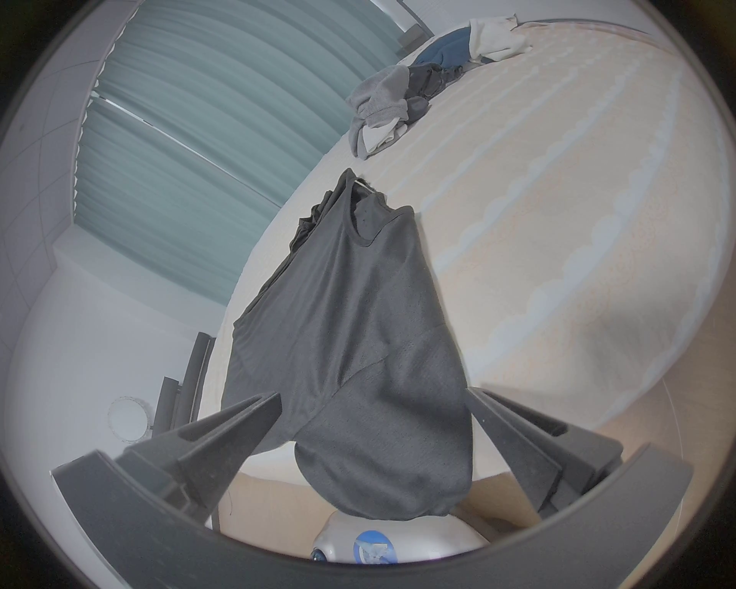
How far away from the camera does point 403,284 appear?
160mm

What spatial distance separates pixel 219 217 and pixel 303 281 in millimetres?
1870

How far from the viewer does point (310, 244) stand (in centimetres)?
36.7

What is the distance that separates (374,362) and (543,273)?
130 millimetres

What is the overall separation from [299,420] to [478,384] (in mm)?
178

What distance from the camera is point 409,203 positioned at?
21.7 cm

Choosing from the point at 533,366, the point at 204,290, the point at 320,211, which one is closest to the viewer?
the point at 533,366

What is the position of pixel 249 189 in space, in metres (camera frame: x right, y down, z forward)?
(-0.998, -0.893, 1.412)

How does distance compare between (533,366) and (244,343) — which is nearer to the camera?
(533,366)

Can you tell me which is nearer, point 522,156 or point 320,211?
point 522,156

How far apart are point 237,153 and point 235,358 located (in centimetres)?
160.1

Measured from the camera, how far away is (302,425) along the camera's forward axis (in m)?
0.176

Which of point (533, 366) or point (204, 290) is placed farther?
point (204, 290)

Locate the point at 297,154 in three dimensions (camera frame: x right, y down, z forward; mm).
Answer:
(-549, -1093, 1308)

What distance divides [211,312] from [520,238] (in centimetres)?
290.5

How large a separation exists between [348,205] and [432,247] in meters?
0.175

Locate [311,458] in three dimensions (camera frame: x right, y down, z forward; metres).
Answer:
(-0.050, 0.146, 0.144)

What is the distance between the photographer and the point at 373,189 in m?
0.294

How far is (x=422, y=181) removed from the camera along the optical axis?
217mm

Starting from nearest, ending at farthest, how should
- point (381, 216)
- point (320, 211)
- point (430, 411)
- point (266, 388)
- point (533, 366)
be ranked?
1. point (533, 366)
2. point (430, 411)
3. point (381, 216)
4. point (266, 388)
5. point (320, 211)

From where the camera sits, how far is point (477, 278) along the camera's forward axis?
12.4 centimetres

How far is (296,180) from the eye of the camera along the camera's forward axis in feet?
4.776

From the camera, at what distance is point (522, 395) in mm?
80
